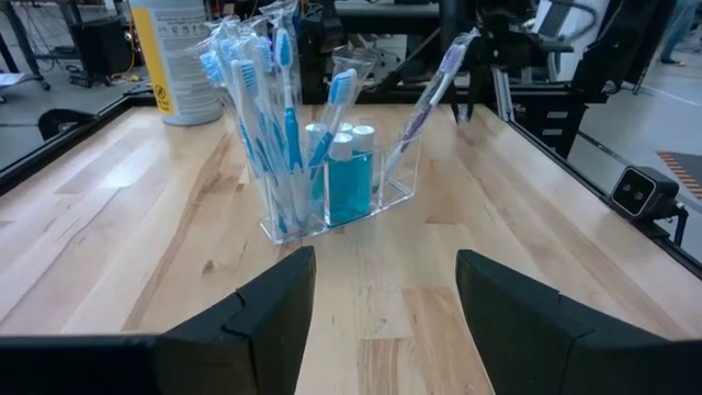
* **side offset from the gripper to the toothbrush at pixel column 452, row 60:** 10.2 cm to the right
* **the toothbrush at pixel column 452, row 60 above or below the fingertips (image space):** above
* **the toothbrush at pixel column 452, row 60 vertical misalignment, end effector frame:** 6.8 cm up
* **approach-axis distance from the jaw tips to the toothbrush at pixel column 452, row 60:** 34.1 cm
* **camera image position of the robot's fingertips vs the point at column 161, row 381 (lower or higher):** higher
